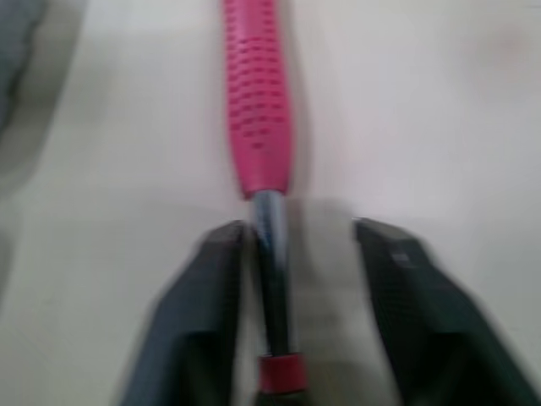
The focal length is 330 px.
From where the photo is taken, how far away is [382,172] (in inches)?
4.01

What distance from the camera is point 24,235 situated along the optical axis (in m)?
0.102

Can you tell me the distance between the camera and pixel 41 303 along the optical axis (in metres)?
0.096

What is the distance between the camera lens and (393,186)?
10.0 centimetres

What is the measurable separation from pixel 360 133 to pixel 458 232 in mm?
42

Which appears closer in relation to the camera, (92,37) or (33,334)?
(33,334)

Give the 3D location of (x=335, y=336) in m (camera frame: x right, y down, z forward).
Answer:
(0.017, 0.036, 0.088)

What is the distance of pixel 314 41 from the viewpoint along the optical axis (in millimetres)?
120

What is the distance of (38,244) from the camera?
0.333 feet

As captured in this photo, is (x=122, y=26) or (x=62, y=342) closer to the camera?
(x=62, y=342)

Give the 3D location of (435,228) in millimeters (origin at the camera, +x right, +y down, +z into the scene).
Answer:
(48, 7, 94)

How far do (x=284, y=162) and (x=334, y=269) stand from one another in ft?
0.109

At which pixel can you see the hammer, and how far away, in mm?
(257, 109), 97 mm

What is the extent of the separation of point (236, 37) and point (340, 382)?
0.106m

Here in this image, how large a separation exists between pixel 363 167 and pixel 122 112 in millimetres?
84

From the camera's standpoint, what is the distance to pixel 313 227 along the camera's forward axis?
3.91 inches

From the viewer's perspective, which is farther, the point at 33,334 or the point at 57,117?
the point at 57,117

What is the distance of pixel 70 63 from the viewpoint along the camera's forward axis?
0.399 ft
